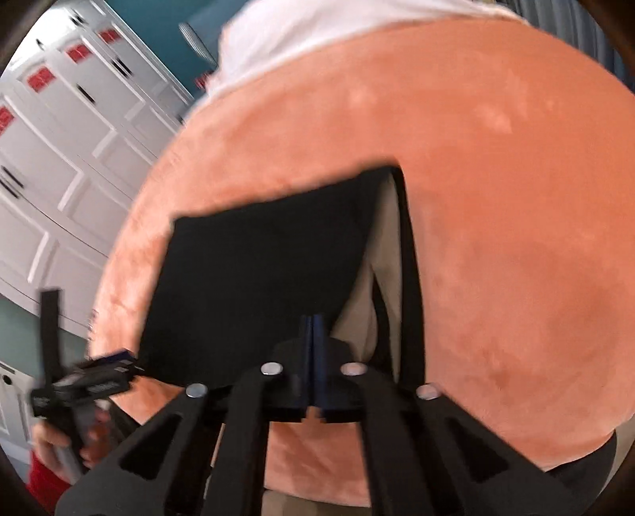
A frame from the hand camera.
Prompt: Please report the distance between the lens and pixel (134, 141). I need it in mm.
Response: 1125

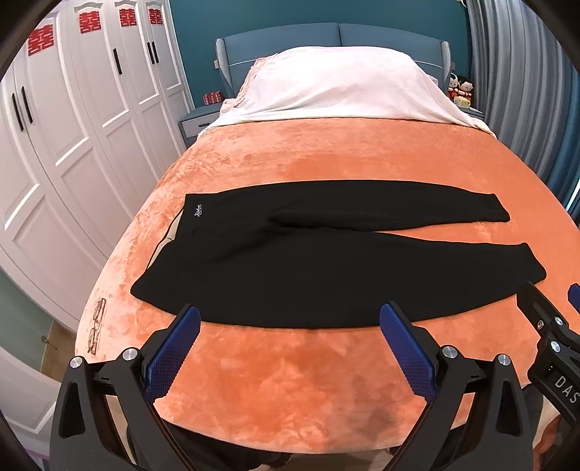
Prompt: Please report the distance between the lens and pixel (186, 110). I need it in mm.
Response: 1618

